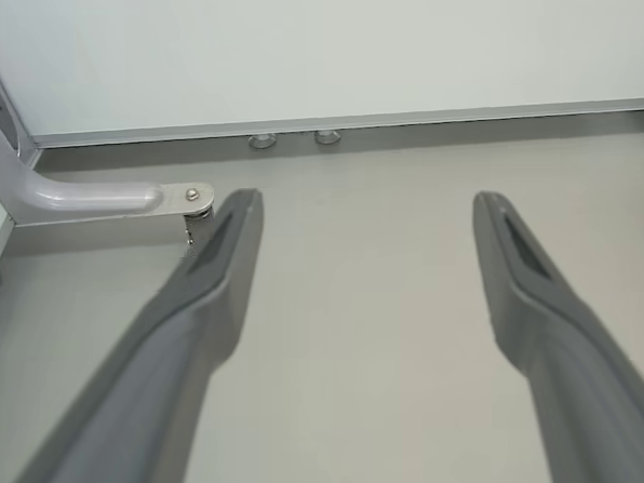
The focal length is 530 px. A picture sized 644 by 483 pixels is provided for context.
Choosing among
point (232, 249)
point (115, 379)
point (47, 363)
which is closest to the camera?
point (115, 379)

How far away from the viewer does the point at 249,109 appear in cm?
68.7

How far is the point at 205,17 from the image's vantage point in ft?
1.939

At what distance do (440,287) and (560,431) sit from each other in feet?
1.841

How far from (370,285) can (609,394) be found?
22.13 inches

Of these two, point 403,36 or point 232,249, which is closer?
point 232,249

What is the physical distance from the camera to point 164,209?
0.624m

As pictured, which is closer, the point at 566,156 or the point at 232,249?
the point at 232,249

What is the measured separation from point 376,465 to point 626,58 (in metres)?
0.599

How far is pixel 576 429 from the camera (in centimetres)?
6.6

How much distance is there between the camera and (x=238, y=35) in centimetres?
60.9

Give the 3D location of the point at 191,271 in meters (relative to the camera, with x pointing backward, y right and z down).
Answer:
(-0.094, -0.023, 0.005)

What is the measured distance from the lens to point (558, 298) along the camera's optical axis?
8.2 cm

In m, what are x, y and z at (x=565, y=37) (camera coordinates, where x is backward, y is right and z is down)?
(-0.633, 0.310, -0.260)

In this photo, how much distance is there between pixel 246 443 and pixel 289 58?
1.433 ft

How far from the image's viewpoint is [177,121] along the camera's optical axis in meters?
0.693

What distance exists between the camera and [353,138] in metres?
0.811

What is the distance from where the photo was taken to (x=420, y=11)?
600 millimetres

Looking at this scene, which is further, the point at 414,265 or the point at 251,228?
the point at 414,265

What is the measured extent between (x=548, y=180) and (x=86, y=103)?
630 mm

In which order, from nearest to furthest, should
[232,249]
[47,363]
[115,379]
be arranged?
[115,379]
[232,249]
[47,363]

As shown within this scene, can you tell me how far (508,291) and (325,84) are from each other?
61.5 cm

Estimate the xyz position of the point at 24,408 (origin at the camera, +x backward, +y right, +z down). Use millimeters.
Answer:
(-547, -301, 170)
